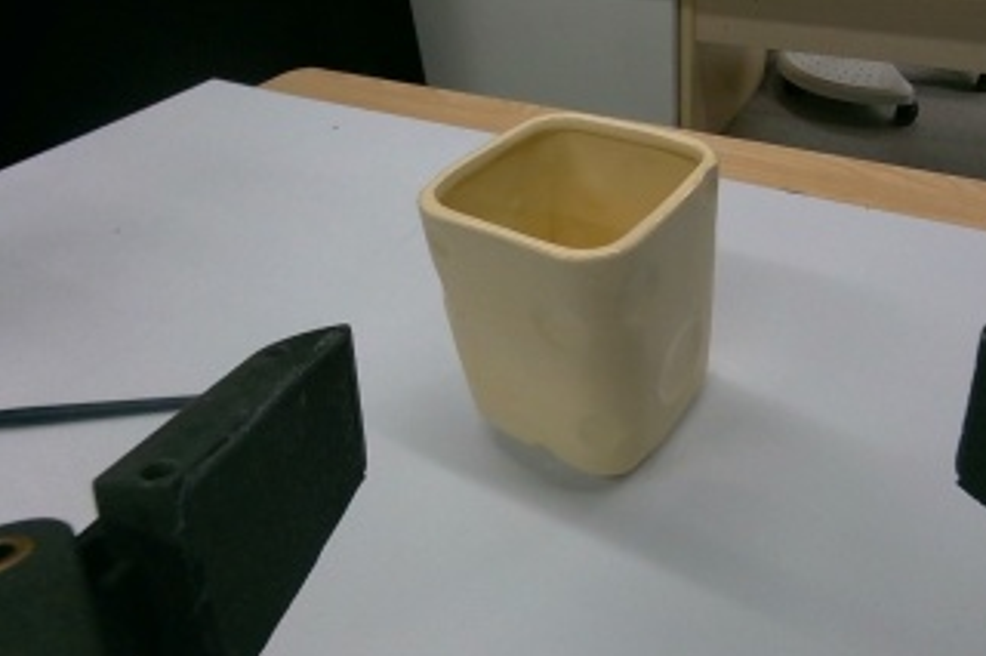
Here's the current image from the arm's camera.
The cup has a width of 9.4 centimetres.
